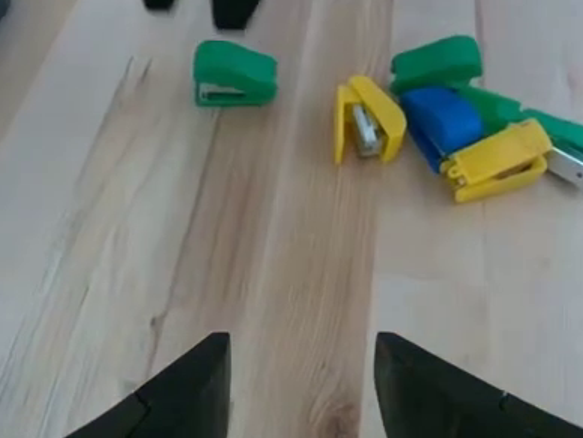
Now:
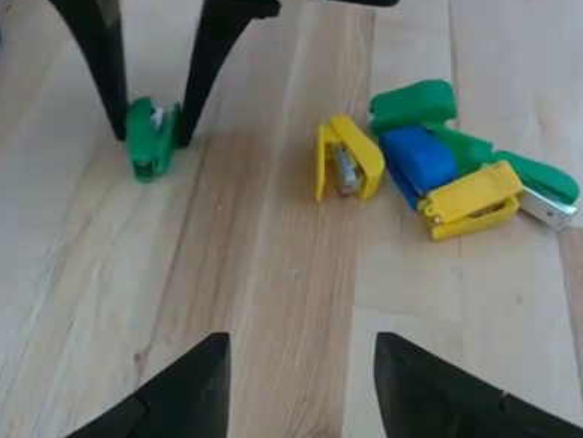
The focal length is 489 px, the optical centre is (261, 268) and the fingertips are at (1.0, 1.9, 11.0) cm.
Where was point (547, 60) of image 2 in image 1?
[578, 16]
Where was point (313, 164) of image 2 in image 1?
[332, 126]
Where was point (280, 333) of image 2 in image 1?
[298, 299]
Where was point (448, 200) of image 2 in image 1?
[472, 162]
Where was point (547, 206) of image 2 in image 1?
[577, 167]
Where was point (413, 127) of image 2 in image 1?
[437, 86]
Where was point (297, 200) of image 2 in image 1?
[316, 164]
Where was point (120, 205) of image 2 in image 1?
[134, 170]
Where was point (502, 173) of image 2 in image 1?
[530, 133]
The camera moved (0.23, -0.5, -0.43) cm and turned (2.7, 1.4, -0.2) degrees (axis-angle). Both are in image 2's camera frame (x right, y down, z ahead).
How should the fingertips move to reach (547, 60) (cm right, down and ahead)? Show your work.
Same point in image 1: (578, 16)
Lens distortion: small, but the parallax is too slight for a reliable depth
Estimated depth: about 27.1 cm
Right of the camera: about 16.1 cm
Down from the camera: about -11.6 cm
Offset = (right, down, depth) - fingertips = (16.1, -11.6, 27.1) - (1.0, 1.9, 11.0) = (15.1, -13.5, 16.1) cm
Would closing now pinch that exact spot? no
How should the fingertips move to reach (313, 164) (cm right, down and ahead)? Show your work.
Same point in image 1: (332, 126)
Lens distortion: small
Without the rotation = (332, 126) rotated by (-2.7, -1.4, 0.2) degrees = (319, 151)
Shift in y = 151 - 164 = -13 px
Pixels from centre = 151 - 268 = -117 px
Depth = (focal length * move down - pixels from centre * move ahead) / shift = (489 * (-0.5) - (-117) * (-0.43)) / (-13) = (-244.5 - 50.31) / (-13) = -294.81 / (-13) = 22.7 cm
Right of the camera = (x - centre x) * depth / focal length = (313 - 261) * 22.7 / 489 = 2.4 cm
Down from the camera = (y - centre y) * depth / focal length = (164 - 268) * 22.7 / 489 = -4.8 cm
Offset = (right, down, depth) - fingertips = (2.4, -4.8, 22.7) - (1.0, 1.9, 11.0) = (1.4, -6.7, 11.7) cm
Would closing now pinch that exact spot? no
